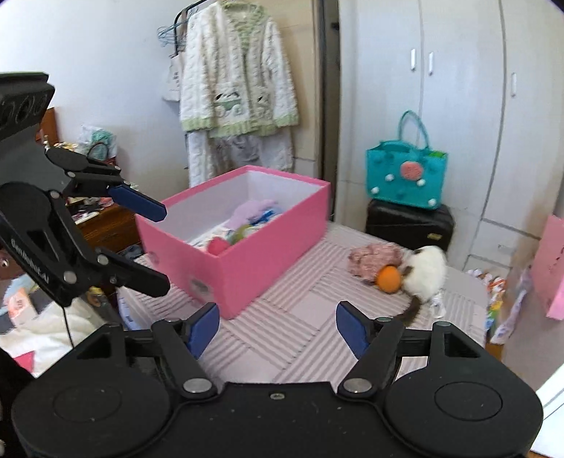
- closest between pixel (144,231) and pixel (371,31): pixel (144,231)
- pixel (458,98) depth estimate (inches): 31
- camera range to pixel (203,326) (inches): 4
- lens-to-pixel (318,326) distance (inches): 14
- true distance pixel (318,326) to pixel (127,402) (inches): 13
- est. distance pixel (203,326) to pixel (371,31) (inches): 48
